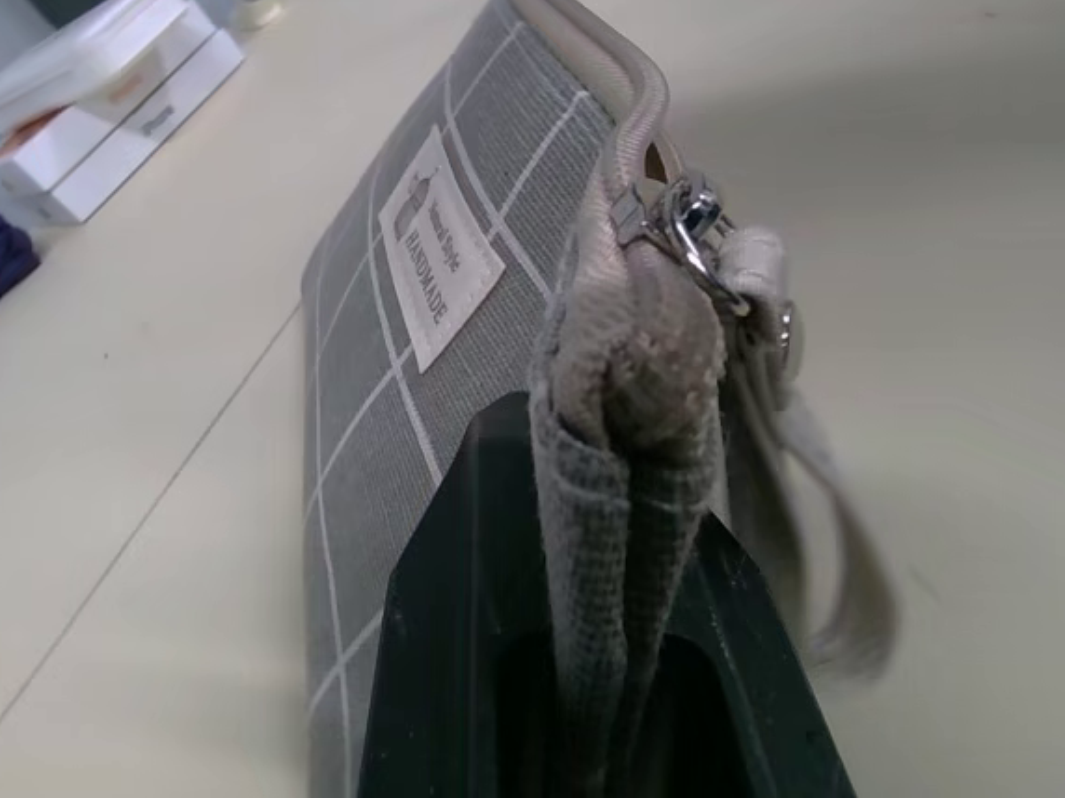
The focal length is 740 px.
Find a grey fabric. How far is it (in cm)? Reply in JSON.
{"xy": [522, 127], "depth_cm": 13.5}
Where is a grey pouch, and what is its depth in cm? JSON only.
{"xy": [650, 359], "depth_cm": 5.8}
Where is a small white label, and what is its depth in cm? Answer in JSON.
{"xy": [444, 263], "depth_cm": 15.1}
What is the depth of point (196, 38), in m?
0.52
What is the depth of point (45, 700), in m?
0.19
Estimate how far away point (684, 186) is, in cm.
8.6
